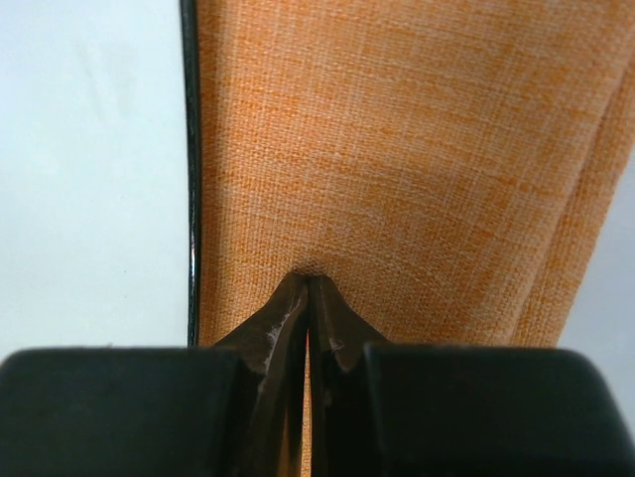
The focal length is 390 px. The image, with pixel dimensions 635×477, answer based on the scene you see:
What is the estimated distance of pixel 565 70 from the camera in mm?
109

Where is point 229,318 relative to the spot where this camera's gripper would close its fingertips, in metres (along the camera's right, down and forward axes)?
(-0.031, 0.014, 0.003)

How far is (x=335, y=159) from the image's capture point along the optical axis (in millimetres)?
128

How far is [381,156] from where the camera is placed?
0.126 meters

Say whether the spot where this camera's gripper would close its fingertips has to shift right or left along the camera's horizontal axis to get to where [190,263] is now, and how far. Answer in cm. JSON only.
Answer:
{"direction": "left", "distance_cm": 4.4}

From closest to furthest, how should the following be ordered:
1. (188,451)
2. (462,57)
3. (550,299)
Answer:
1. (188,451)
2. (462,57)
3. (550,299)

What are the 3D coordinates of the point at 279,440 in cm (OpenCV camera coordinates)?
(-0.6, 3.3, 6.2)

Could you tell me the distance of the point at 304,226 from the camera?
0.137 metres

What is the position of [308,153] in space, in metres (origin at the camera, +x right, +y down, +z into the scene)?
(-0.002, -0.027, 0.128)

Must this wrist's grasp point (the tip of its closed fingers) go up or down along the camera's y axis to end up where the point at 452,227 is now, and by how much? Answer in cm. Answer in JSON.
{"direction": "up", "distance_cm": 2.2}

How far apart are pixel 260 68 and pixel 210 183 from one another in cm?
4.1

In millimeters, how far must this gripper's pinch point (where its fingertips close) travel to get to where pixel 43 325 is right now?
107

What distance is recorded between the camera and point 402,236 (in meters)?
0.136

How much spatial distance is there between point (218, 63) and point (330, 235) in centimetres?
6.7

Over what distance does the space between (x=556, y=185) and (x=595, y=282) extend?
3.8 cm

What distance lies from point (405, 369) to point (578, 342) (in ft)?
0.454

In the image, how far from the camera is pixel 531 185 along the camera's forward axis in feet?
0.397

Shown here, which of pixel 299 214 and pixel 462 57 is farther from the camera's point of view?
pixel 299 214

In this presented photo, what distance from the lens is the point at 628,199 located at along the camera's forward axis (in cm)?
11.8

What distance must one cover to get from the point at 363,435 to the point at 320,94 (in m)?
0.106

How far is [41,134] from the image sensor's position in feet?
0.407

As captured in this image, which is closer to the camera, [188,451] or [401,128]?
[188,451]

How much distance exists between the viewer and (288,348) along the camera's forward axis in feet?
0.261

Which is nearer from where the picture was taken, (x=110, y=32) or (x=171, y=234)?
(x=110, y=32)

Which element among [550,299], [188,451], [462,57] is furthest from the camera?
[550,299]

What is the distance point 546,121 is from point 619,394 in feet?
0.353

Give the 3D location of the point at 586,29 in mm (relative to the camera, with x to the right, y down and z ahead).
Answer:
(72, -55, 103)
